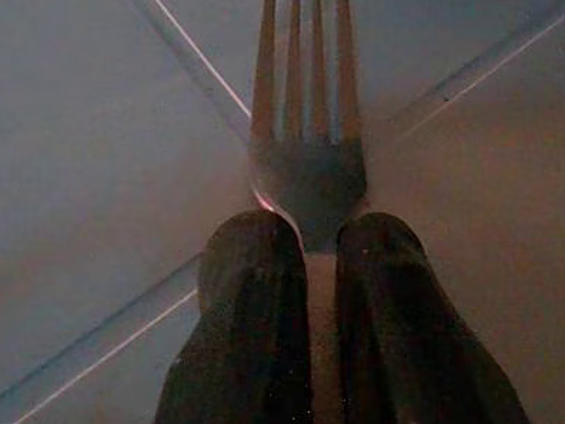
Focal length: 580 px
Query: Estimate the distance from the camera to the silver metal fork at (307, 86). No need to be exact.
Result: 13 centimetres
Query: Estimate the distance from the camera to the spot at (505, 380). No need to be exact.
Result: 7 centimetres
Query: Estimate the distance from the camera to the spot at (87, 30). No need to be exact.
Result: 14 centimetres
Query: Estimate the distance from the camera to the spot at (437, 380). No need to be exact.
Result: 6 centimetres
